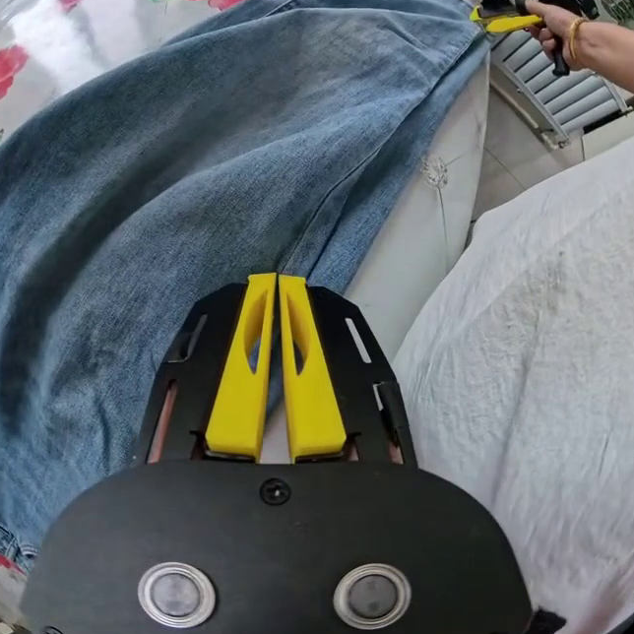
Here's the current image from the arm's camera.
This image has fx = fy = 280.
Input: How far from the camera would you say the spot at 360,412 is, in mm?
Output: 75 mm
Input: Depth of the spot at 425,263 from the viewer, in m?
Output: 0.190 m
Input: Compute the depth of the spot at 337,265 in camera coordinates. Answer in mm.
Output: 171 mm
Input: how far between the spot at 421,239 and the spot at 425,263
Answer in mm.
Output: 17 mm
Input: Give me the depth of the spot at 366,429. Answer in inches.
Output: 2.8 in
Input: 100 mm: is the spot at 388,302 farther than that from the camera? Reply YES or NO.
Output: YES
